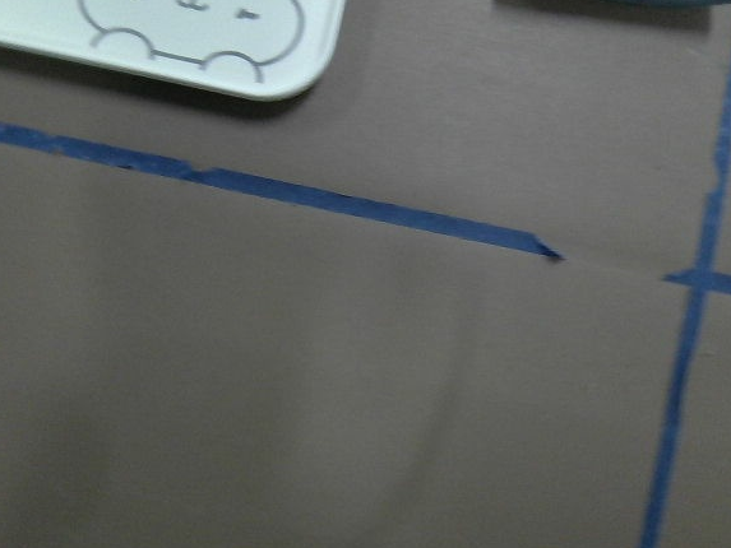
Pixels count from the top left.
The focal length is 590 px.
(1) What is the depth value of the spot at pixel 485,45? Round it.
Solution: The spot at pixel 485,45 sits about 32 centimetres away.
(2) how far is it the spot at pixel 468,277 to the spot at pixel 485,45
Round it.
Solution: Looks like 12 centimetres.
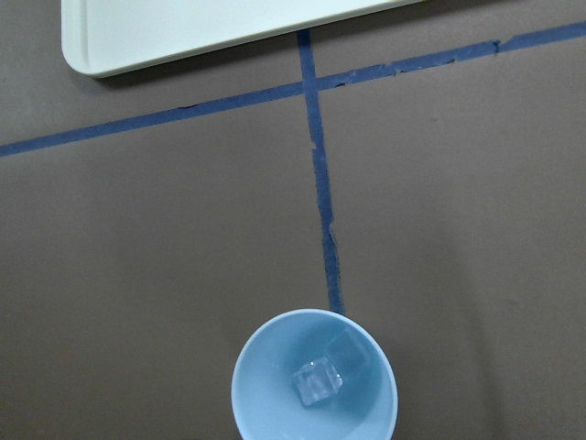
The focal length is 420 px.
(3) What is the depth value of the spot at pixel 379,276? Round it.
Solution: The spot at pixel 379,276 sits about 28 centimetres away.
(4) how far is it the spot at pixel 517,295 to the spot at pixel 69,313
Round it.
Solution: Looks like 31 centimetres.
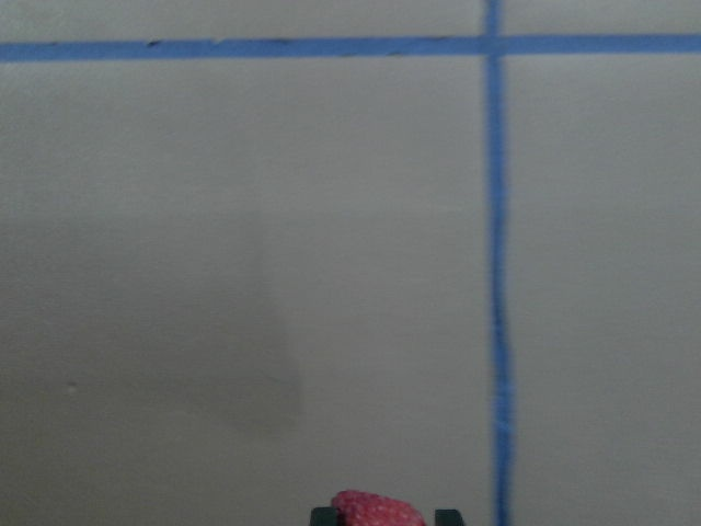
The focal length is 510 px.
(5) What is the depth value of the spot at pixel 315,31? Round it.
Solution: The spot at pixel 315,31 sits about 25 centimetres away.
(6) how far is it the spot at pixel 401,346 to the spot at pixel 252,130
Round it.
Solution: Looks like 13 centimetres.
